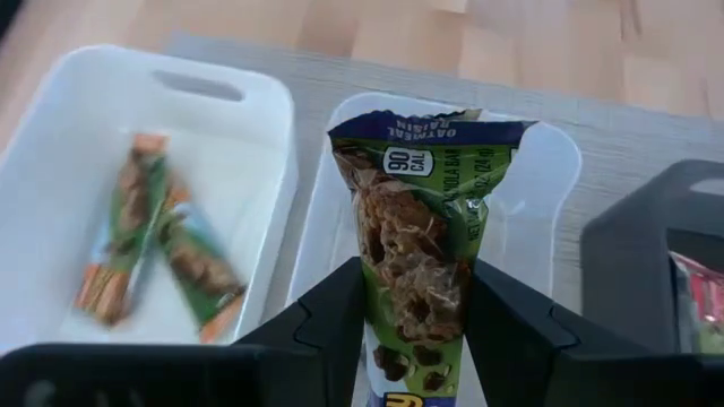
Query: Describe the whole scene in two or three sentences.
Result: A black gripper holds an upside-down oatmeal raisin granola bar over a clear plastic bin. To the left is a white bin with two more wrapped bars, and to the right is a dark grey bin with a reddish-pink package partly in view. The bins sit on a grey mat on a light wooden surface.
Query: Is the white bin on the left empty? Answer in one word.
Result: No
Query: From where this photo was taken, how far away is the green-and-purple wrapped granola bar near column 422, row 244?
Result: roughly 8.1 cm
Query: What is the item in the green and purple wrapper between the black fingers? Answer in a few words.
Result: An oatmeal raisin granola bar
